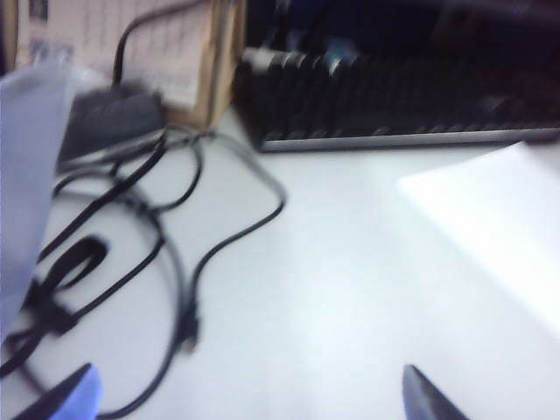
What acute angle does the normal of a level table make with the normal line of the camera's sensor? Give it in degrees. 48
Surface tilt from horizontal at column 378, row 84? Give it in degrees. 6
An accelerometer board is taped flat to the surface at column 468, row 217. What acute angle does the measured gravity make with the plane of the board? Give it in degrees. 89
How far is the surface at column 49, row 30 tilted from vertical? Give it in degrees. 17
